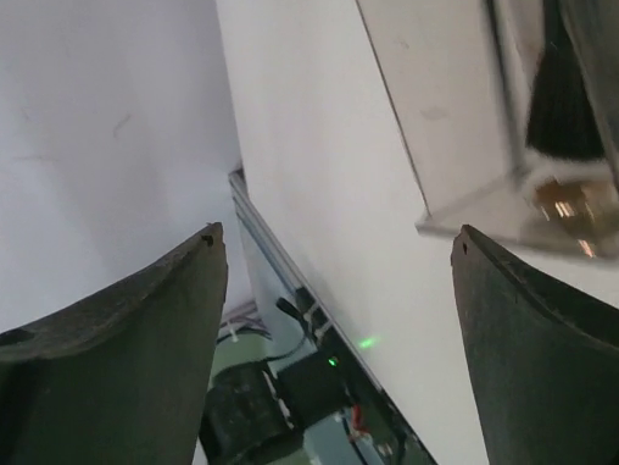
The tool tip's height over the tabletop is 3.9 in.
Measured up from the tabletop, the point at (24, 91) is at 7.5 in.
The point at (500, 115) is 0.0 in above the tabletop.
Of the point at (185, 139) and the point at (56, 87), the point at (56, 87) is higher.
